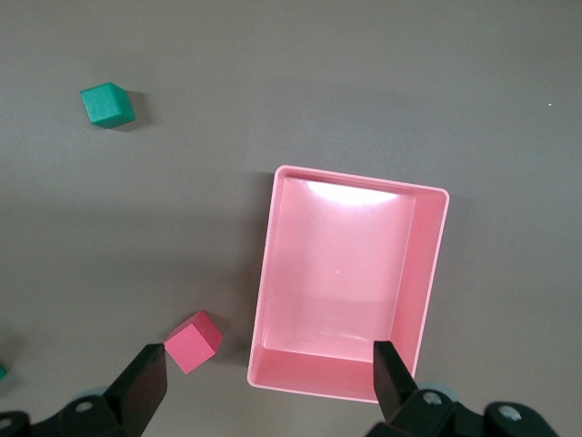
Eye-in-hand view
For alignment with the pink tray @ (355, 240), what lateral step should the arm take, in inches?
right 4.6 in
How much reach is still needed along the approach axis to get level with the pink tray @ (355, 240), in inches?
roughly 16.4 in
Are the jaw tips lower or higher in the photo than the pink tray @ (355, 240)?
lower
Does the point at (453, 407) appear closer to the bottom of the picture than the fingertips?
yes
